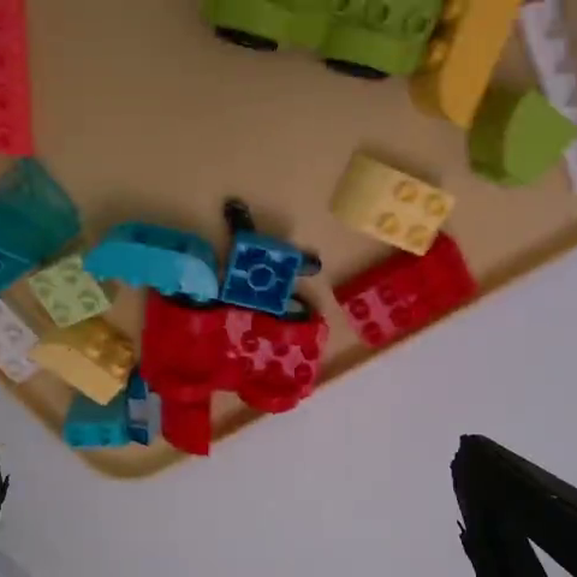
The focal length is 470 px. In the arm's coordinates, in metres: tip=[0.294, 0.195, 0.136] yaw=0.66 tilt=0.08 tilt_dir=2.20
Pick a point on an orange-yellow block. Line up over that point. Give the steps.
Orange-yellow block: pixel (469, 58)
Where the gripper would land: (228, 261)
Error right in the picture ≈ 0.095 m
Error up in the picture ≈ 0.085 m
Picture right, in the arm's axes = (cos(yaw), sin(yaw)) = (cos(0.66), sin(0.66)) = (0.790, 0.613)
Picture up, in the arm's axes = (-sin(yaw), cos(yaw)) = (-0.613, 0.790)
Move = error right × picture right + error up × picture up = 0.095 × (0.790, 0.613) + 0.085 × (-0.613, 0.790) = (0.023, 0.125) m
New position = tip + move = (0.294, 0.195) + (0.023, 0.125) = (0.317, 0.320) m
Distance to move = √(0.023² + 0.125²) = 0.127 m
Lined up already (within 0.02 m)? 0.127 ≥ 0.02, so no
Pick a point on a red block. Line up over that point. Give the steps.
Red block: pixel (406, 292)
Where the gripper would land: (228, 261)
Error right in the picture ≈ 0.089 m
Error up in the picture ≈ -0.020 m
Picture right, in the arm's axes = (cos(yaw), sin(yaw)) = (cos(0.66), sin(0.66)) = (0.790, 0.613)
Picture up, in the arm's axes = (-sin(yaw), cos(yaw)) = (-0.613, 0.790)
Move = error right × picture right + error up × picture up = 0.089 × (0.790, 0.613) + (-0.020) × (-0.613, 0.790) = (0.083, 0.039) m
New position = tip + move = (0.294, 0.195) + (0.083, 0.039) = (0.377, 0.234) m
Distance to move = √(0.083² + 0.039²) = 0.092 m
Lined up already (within 0.02 m)? 0.092 ≥ 0.02, so no
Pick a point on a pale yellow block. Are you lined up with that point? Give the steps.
Pale yellow block: pixel (394, 202)
Where the gripper would land: (228, 261)
Error right in the picture ≈ 0.078 m
Error up in the picture ≈ 0.026 m
Picture right, in the arm's axes = (cos(yaw), sin(yaw)) = (cos(0.66), sin(0.66)) = (0.790, 0.613)
Picture up, in the arm's axes = (-sin(yaw), cos(yaw)) = (-0.613, 0.790)
Move = error right × picture right + error up × picture up = 0.078 × (0.790, 0.613) + 0.026 × (-0.613, 0.790) = (0.046, 0.068) m
New position = tip + move = (0.294, 0.195) + (0.046, 0.068) = (0.340, 0.263) m
Distance to move = √(0.046² + 0.068²) = 0.082 m
Lined up (within 0.02 m)? 0.082 ≥ 0.02, so no
